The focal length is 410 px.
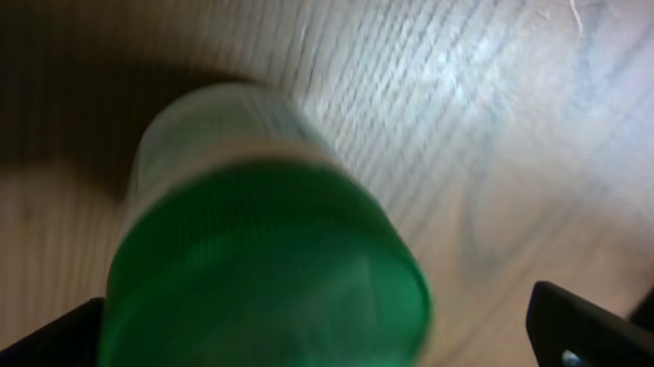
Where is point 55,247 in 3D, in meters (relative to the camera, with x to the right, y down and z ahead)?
(-0.099, 0.023, 0.145)

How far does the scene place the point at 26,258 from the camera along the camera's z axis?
0.472 feet

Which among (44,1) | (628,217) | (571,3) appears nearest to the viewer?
(44,1)

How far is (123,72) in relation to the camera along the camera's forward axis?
0.124m

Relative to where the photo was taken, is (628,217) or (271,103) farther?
(628,217)

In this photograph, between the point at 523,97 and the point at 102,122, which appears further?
the point at 523,97

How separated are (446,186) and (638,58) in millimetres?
100

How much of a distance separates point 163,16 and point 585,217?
226 mm

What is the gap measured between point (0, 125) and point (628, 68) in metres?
0.244

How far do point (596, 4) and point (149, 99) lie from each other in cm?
17.3

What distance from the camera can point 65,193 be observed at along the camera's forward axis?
137 mm

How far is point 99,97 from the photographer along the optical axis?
12.5 cm

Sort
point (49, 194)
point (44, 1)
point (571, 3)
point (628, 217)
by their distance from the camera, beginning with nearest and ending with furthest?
point (44, 1)
point (49, 194)
point (571, 3)
point (628, 217)

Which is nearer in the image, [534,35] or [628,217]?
[534,35]

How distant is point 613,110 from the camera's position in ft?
0.628

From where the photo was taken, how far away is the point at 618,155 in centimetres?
20.7

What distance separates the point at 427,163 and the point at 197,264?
0.126 meters

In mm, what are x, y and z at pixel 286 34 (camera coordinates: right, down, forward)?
(-13, -49, 133)

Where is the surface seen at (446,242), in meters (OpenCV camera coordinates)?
(0.058, 0.029, 0.201)

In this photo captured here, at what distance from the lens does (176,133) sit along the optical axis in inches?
4.53

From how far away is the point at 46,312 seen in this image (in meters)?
0.157

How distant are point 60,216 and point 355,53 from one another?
119 millimetres

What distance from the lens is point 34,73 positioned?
0.117 meters
